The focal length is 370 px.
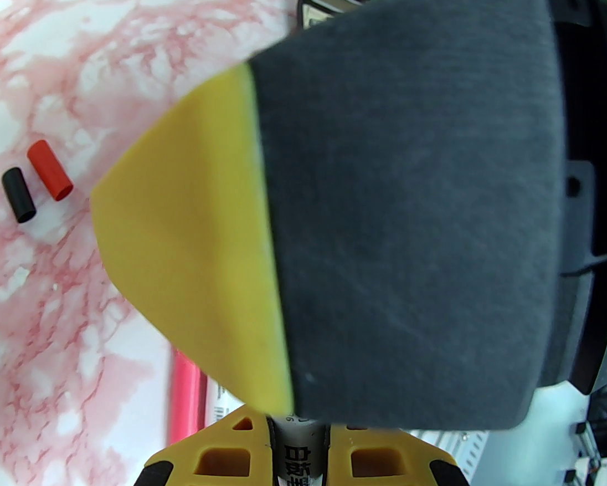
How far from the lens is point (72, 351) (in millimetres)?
169

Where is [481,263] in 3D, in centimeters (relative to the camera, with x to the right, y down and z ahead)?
(1.7, 0.2, 3.3)

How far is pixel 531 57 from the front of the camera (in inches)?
1.10

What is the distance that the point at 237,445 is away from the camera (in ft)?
0.23

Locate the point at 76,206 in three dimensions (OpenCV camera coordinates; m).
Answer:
(-0.137, -0.021, 0.194)

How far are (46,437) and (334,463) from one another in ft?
0.57

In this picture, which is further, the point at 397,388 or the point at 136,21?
the point at 136,21

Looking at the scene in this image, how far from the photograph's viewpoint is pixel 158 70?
254mm

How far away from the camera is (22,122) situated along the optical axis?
0.18 m

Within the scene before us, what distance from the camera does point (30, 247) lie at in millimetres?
170

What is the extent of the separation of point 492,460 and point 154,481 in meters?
0.43

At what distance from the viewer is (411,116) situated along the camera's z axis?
0.03m

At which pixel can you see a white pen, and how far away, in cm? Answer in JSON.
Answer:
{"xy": [298, 476], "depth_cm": 8.2}

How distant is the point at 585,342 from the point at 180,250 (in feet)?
0.21

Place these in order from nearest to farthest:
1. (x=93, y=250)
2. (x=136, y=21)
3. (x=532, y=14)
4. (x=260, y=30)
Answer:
(x=532, y=14)
(x=93, y=250)
(x=136, y=21)
(x=260, y=30)

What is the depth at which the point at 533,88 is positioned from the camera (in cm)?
2.9

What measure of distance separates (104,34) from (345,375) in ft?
1.03

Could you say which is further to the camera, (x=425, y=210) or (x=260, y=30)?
(x=260, y=30)
